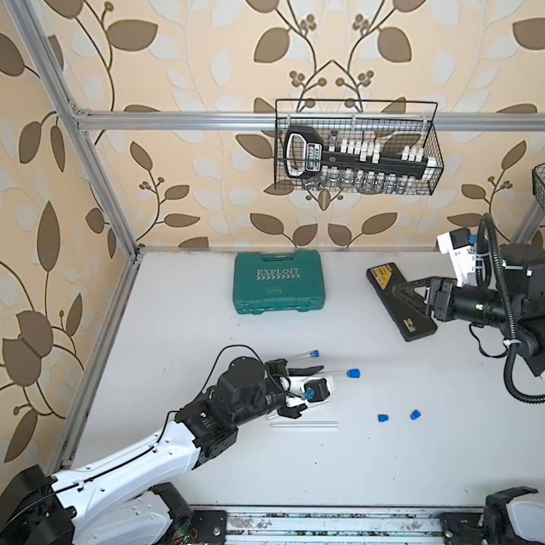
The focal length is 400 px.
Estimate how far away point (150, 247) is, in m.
1.27
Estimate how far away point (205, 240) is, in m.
1.25
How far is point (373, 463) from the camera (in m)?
0.84
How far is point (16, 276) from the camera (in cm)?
77.8
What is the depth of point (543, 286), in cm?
53.0
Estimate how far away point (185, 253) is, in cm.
122.6
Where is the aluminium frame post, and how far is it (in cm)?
(96, 158), 102.0 cm
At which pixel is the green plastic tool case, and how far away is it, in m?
(265, 280), 1.089 m
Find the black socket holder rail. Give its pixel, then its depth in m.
(304, 156), 0.863 m
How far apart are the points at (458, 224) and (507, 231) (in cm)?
15.2
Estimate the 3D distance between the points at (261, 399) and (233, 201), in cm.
64.6
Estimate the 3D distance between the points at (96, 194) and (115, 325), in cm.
35.4
